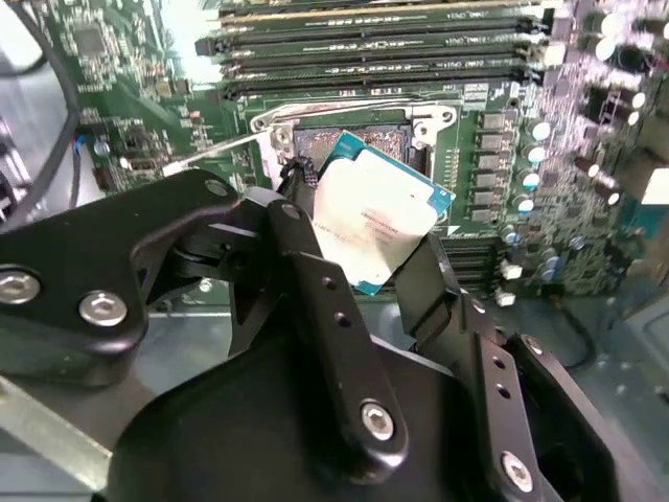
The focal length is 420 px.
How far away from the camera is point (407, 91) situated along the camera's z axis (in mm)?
199

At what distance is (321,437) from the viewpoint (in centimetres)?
6.5

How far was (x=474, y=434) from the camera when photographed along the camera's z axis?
2.95 inches

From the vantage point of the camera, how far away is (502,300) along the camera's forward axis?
244mm

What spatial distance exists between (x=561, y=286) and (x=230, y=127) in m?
0.221

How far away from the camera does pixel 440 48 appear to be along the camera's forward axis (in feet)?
0.615

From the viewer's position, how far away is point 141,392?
6.5cm

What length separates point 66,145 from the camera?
19.3 centimetres

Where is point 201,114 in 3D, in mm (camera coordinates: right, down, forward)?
(-67, -68, 211)

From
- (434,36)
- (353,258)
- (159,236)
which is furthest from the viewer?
(434,36)

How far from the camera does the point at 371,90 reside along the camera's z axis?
0.655 ft

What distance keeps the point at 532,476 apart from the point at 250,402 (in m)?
0.049

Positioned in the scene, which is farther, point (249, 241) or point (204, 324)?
point (204, 324)

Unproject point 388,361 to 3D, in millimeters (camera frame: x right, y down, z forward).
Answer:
(12, 24, 88)

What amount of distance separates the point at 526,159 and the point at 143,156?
19.9 centimetres

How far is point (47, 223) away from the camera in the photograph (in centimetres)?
7.2

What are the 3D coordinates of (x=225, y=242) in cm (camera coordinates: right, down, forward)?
(-2.7, -0.1, 10.5)

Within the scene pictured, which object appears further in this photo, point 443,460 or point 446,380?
point 446,380

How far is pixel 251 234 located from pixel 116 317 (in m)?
0.048

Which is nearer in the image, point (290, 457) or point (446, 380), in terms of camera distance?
point (290, 457)

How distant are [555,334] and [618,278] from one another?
0.055m

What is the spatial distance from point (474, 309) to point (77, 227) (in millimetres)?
102

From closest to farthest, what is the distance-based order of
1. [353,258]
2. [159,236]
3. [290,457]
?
[290,457] → [159,236] → [353,258]
